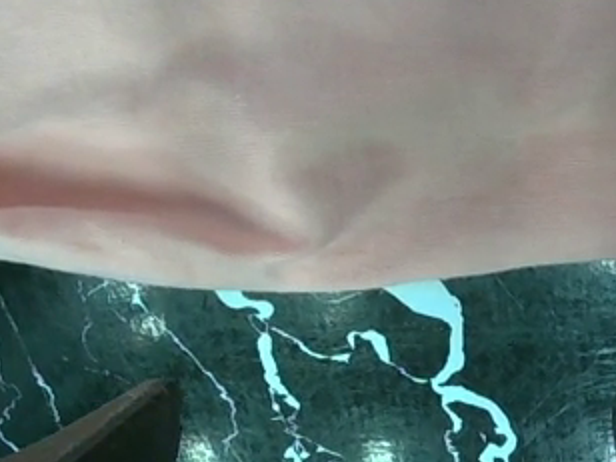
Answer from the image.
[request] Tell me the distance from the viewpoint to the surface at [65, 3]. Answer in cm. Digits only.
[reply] 18.3
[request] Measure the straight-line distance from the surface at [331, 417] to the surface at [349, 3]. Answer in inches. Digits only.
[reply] 4.4
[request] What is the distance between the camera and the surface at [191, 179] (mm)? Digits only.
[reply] 192
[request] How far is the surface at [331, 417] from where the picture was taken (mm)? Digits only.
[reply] 219
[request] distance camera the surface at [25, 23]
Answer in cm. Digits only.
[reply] 18.8
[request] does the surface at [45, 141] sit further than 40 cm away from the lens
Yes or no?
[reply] No
